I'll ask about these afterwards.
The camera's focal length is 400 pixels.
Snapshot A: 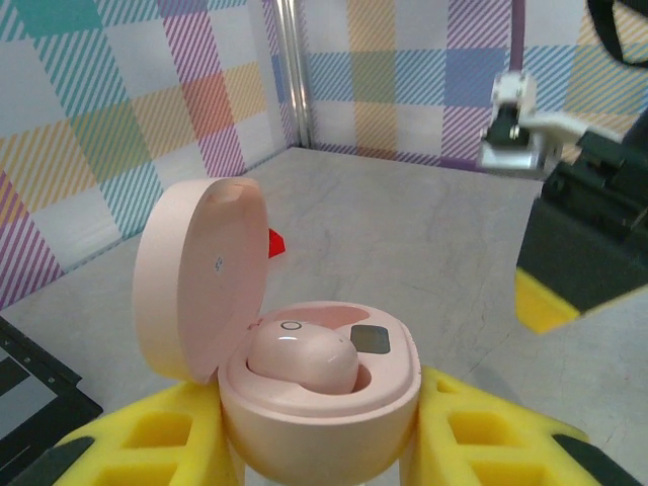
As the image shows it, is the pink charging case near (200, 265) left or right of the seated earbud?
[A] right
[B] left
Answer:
[B] left
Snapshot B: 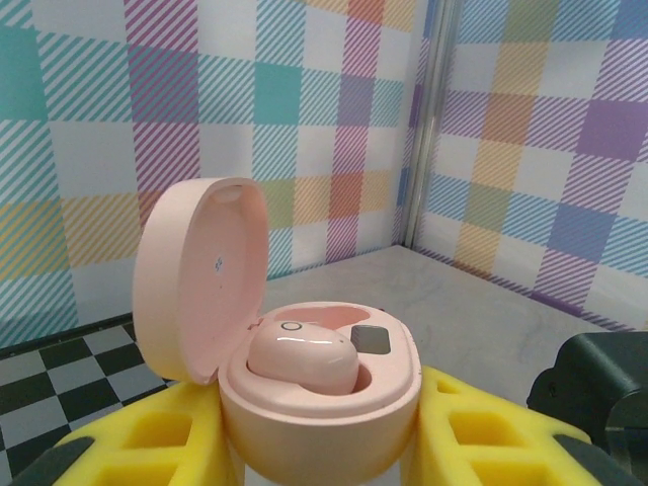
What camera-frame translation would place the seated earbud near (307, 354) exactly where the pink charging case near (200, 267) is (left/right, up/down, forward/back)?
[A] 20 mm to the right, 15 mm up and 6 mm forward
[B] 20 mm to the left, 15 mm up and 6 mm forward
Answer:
[B] 20 mm to the left, 15 mm up and 6 mm forward
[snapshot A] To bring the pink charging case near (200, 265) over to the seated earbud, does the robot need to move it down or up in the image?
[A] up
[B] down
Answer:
[B] down
